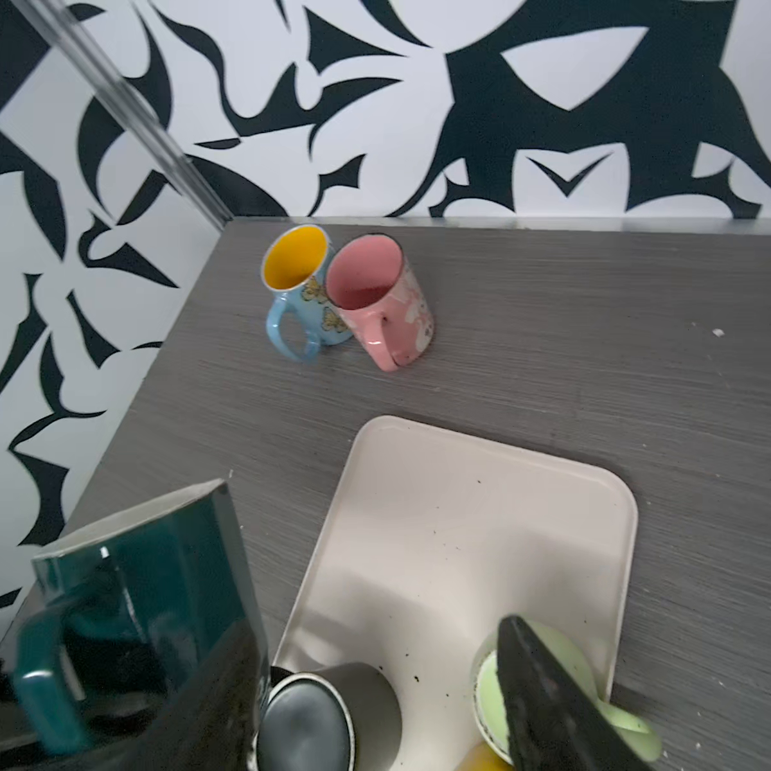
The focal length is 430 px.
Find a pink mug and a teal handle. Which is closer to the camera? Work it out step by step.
Pink mug: pixel (372, 282), depth ≈ 46.4 cm
Teal handle: pixel (42, 692), depth ≈ 13.7 cm
Compare the depths: 13.7 < 46.4
Closer: teal handle
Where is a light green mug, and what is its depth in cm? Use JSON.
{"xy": [487, 716], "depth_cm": 25.5}
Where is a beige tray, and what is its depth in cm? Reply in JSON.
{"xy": [470, 531], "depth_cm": 40.0}
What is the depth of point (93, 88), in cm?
61.0
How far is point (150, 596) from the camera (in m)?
0.173
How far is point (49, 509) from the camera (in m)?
0.654
